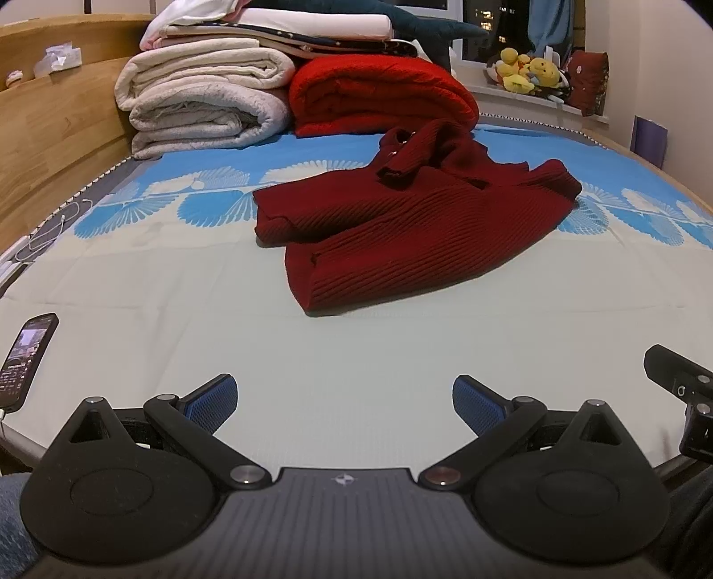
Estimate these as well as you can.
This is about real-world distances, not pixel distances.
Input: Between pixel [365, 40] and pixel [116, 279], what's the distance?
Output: 943 millimeters.
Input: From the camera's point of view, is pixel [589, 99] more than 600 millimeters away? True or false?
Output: True.
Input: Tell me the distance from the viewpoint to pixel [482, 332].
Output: 301 millimeters.
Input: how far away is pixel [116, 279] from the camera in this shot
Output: 386 millimeters.
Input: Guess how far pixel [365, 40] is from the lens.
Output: 795 millimeters.
